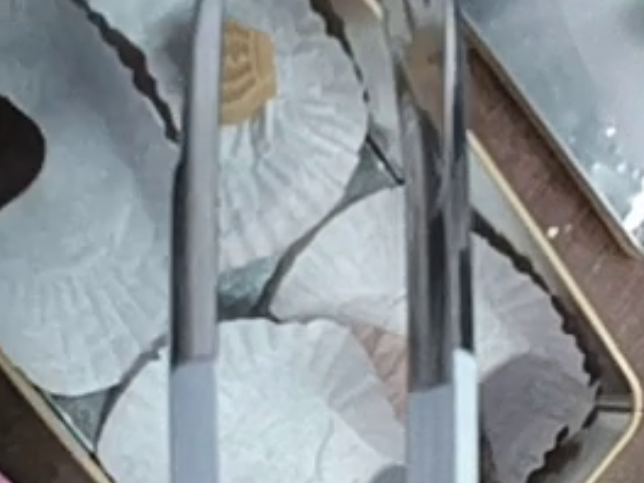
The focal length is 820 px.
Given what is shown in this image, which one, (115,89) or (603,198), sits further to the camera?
(603,198)

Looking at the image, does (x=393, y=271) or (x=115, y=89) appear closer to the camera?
(x=115, y=89)

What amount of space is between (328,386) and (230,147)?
67 mm

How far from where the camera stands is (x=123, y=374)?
0.203 meters

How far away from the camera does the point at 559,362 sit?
8.82 inches

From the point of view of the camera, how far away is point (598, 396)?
21.6 cm

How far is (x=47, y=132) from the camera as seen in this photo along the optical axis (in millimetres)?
201

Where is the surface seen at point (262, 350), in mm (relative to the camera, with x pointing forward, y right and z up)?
(206, -15, -27)

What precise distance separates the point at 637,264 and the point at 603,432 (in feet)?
0.268

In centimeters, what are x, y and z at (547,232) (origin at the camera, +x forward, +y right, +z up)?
(25.7, 7.2, 0.2)

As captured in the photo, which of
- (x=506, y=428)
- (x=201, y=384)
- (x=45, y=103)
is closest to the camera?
(x=201, y=384)

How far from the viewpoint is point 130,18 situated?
0.660 ft

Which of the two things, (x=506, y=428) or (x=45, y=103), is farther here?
(x=506, y=428)

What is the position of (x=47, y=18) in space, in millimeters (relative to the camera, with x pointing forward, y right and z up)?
(200, -72, 58)

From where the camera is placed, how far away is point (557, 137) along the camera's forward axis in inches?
9.90

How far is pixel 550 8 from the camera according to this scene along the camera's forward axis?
0.266 m

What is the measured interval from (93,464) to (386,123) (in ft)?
0.395

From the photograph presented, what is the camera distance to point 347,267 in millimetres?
225

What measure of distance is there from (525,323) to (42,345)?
131 mm

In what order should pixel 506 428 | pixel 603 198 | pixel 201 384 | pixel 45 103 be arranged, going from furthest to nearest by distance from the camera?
1. pixel 603 198
2. pixel 506 428
3. pixel 45 103
4. pixel 201 384

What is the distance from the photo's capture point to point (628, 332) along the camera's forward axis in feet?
0.868

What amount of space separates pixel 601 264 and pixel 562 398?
60 millimetres

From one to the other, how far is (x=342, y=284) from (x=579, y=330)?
6.5 cm
